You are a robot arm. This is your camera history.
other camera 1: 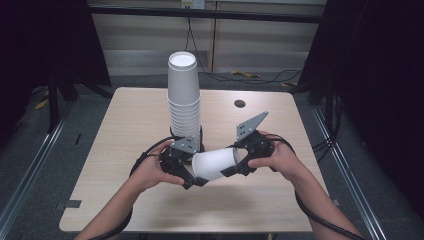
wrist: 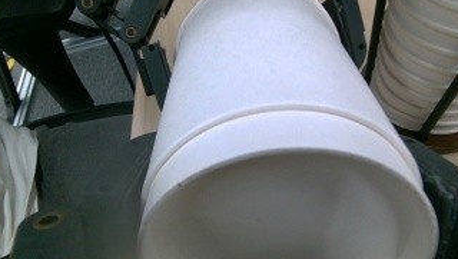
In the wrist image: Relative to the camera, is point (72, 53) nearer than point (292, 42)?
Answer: nope
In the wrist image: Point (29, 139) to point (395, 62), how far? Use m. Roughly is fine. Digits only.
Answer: 0.41
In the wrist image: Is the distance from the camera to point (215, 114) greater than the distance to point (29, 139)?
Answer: nope
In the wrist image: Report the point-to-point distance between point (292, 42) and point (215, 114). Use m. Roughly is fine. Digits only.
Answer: 0.03
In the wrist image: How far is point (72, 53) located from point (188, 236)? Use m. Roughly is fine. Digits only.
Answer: 1.57
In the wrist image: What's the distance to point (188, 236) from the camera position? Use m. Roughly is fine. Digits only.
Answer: 0.08
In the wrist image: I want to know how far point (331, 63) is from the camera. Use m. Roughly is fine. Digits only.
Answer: 0.08
